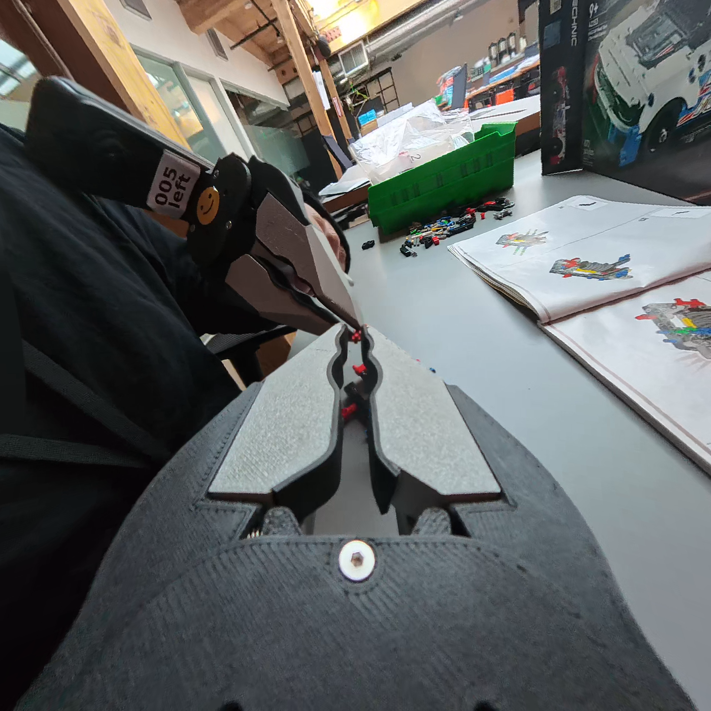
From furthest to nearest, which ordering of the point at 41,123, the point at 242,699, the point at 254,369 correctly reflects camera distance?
the point at 254,369
the point at 41,123
the point at 242,699

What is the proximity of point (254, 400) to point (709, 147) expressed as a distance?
47.5cm

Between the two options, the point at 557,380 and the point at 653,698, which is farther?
the point at 557,380

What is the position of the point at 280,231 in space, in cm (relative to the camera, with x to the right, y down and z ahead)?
(-4.4, -7.2, 17.3)

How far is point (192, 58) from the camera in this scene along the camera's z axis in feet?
11.766

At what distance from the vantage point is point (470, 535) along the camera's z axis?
0.188 ft

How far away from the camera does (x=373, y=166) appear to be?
65.9 centimetres

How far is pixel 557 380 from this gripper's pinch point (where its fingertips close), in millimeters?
163

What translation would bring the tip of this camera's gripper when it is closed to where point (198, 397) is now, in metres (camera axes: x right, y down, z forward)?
(-0.171, 0.060, 0.173)

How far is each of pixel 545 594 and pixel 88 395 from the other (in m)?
0.298

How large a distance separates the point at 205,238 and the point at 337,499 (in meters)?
0.202

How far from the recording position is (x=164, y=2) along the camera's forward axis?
11.000 ft

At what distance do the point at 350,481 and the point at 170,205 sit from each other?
0.746ft

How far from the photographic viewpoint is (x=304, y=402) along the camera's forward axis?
0.088 m

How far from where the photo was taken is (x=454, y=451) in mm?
74

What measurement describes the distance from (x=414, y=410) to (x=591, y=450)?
0.497 feet

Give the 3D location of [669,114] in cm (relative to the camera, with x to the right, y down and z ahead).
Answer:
(34.2, -26.3, 32.5)

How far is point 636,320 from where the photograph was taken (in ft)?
0.733

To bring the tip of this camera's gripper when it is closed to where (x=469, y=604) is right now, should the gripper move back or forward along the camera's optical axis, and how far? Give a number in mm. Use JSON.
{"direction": "back", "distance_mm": 108}

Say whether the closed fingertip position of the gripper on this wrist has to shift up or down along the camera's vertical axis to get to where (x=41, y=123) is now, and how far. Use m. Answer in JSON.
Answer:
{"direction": "up", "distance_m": 0.089}

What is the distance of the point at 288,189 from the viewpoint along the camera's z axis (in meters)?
0.171

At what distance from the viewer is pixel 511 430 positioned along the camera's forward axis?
199 mm

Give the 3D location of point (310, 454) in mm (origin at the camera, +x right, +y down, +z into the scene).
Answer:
(-11, 24, 72)

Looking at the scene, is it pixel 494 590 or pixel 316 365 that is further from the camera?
pixel 316 365

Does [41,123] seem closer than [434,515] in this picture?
No

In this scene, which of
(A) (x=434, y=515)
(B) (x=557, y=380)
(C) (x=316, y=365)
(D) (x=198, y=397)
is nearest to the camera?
(A) (x=434, y=515)

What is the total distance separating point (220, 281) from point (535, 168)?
0.716m
